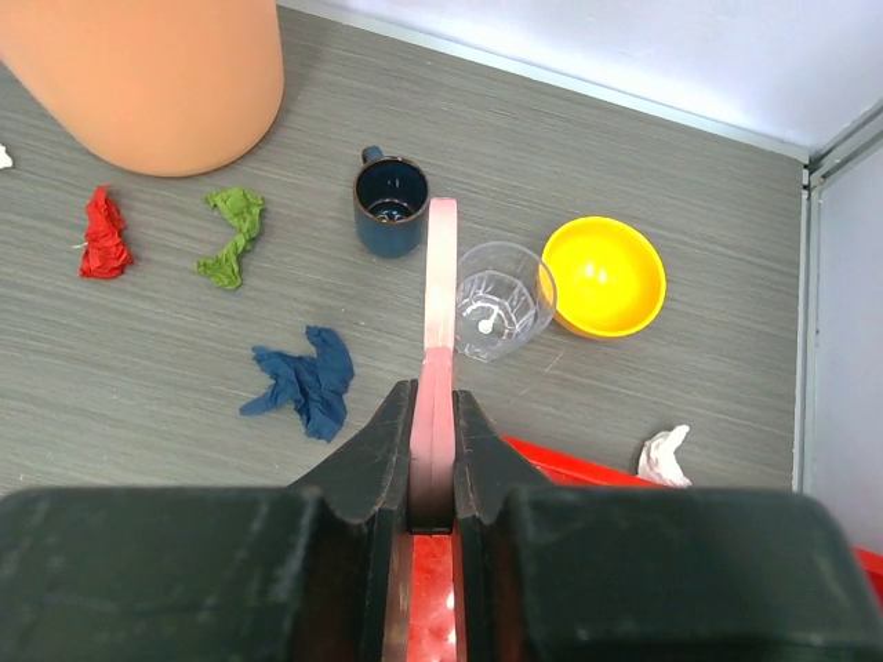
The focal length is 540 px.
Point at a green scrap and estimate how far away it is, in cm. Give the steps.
Pixel: (240, 206)
Opposite edges: (220, 287), (237, 187)
Size in pixels = √((237 - 220)² + (287 - 187)²) = 101 px
Physical size ≈ 9.5 cm
Distance = focal length × physical size / size in pixels = 540 × 9.5 / 101 = 50.8 cm
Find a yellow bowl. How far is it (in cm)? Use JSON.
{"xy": [609, 272], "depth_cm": 50.4}
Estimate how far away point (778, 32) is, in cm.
52.2
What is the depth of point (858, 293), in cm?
53.9
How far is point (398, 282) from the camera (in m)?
0.50
